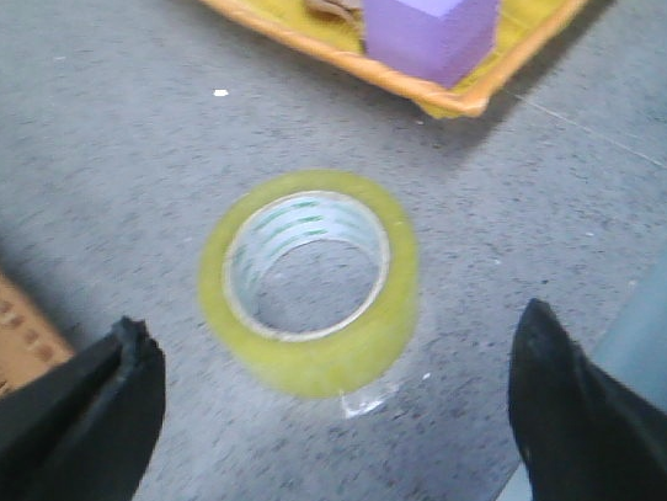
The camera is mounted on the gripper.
Input: From the camera, how far is the surface at <26, 116>, in centimetres?
Output: 45.1 cm
Input: What's the depth to the surface at <544, 278>, in centimetres?
Output: 32.4 cm
Input: Now determine: the surface at <471, 481> or the surface at <251, 249>, which is farther from the camera?
Output: The surface at <251, 249>
Input: i need the depth for the surface at <388, 99>
[centimetres]
Output: 40.3 cm
